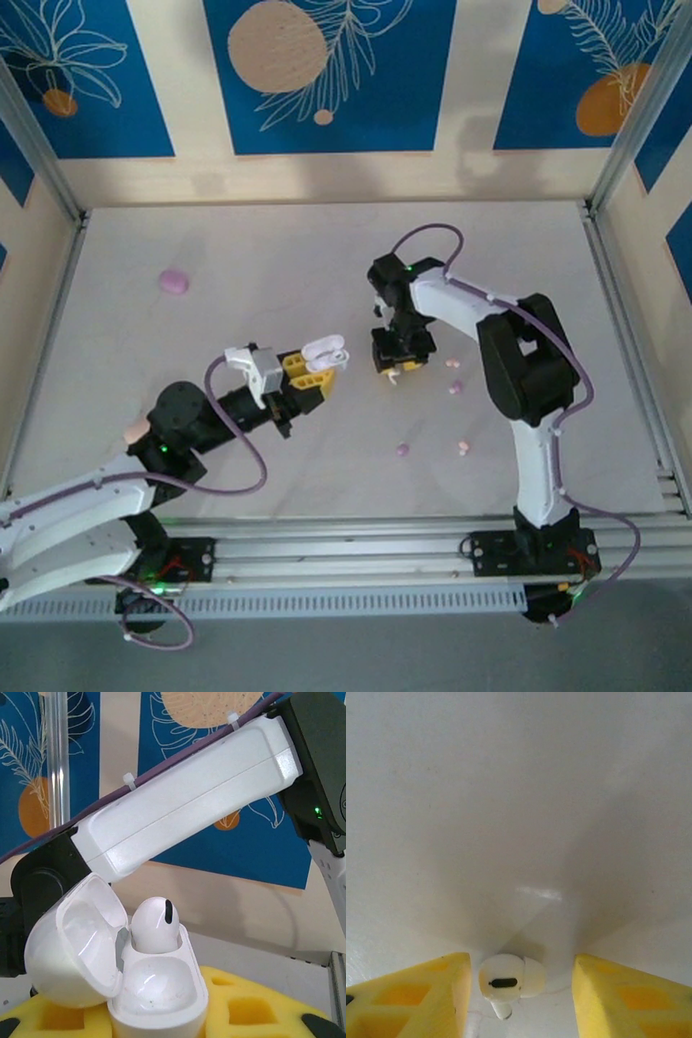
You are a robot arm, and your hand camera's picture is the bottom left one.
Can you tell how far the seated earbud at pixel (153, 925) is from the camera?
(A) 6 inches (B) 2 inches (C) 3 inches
C
